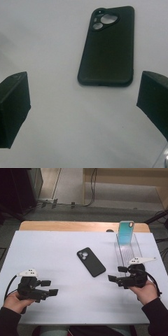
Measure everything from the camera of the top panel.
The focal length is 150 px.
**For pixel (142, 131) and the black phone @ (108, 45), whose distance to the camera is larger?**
The black phone @ (108, 45).

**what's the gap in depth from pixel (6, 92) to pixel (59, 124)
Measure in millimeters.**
129 mm.

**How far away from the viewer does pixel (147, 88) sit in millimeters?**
96 mm.

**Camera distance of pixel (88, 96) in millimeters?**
214 mm.

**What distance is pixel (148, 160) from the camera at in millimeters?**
160 mm.

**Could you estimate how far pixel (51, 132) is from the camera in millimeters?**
198 mm.

